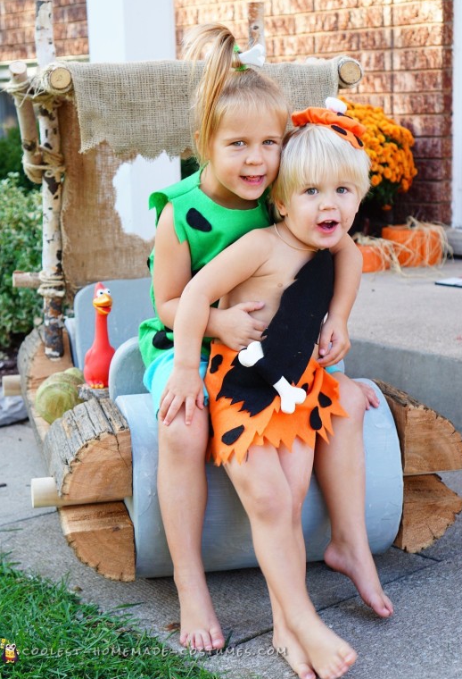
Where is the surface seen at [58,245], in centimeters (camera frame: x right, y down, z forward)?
(-74, -40, 384)

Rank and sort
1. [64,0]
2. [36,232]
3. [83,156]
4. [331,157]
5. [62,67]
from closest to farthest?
1. [331,157]
2. [62,67]
3. [83,156]
4. [36,232]
5. [64,0]

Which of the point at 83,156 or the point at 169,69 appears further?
the point at 83,156

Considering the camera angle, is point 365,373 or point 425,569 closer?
point 425,569

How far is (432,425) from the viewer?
8.28ft

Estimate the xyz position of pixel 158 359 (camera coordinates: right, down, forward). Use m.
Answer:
(-0.21, 0.06, 2.56)

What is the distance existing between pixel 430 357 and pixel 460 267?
225cm

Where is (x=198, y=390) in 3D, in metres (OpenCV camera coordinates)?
(-0.08, 0.13, 2.31)

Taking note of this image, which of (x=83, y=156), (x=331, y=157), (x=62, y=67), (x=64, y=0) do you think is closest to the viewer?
(x=331, y=157)

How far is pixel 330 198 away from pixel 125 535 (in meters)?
1.04

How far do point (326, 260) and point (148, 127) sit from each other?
3.58ft

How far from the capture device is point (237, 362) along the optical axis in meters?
2.34

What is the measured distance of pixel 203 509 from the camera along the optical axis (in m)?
2.31

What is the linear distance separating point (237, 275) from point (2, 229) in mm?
3101

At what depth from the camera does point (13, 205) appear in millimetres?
5294

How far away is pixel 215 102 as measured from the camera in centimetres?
235

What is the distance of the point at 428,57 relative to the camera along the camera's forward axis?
5879 millimetres

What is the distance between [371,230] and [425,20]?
1407mm

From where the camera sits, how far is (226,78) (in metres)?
2.36

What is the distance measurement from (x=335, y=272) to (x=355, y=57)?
4246 millimetres

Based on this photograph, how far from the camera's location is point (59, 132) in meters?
3.62

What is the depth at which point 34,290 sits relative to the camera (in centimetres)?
491

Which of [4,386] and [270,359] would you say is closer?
[270,359]
